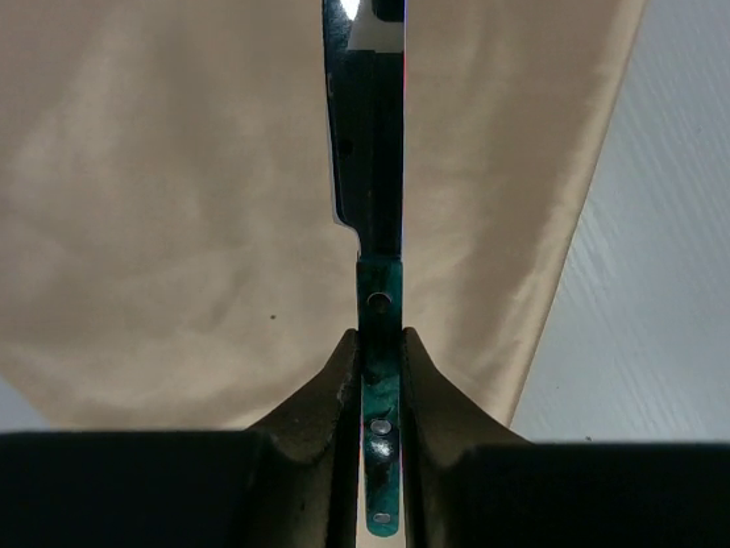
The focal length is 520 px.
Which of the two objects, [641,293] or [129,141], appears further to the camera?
[641,293]

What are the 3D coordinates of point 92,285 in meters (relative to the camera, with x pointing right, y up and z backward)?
(-0.112, -0.005, -0.215)

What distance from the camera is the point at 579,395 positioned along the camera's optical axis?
0.792ft

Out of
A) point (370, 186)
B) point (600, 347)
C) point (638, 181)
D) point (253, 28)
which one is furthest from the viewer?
point (600, 347)

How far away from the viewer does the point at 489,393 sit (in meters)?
0.238

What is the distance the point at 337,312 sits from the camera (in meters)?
0.223

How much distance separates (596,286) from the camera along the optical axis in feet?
0.734

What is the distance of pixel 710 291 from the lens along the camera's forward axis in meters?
0.226

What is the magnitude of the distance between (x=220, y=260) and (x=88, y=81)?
0.266 ft

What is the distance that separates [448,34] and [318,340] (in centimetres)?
13.4

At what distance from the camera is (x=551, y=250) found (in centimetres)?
21.7

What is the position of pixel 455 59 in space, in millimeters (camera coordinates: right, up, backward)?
(34, 81, -191)

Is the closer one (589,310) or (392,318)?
(392,318)

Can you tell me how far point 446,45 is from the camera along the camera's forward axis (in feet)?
0.621

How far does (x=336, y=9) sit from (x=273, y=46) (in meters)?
0.090

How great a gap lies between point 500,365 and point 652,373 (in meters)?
0.075

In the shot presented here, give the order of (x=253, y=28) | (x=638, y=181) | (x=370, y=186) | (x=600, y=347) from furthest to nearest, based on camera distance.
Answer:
(x=600, y=347), (x=638, y=181), (x=253, y=28), (x=370, y=186)

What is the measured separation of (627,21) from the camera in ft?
0.616

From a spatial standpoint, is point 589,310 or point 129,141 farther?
point 589,310

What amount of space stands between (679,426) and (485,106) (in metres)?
0.185

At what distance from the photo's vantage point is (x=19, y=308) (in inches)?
8.56

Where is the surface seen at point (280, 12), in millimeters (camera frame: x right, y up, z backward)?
(-31, 94, -184)

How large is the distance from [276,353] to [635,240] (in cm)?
16.3
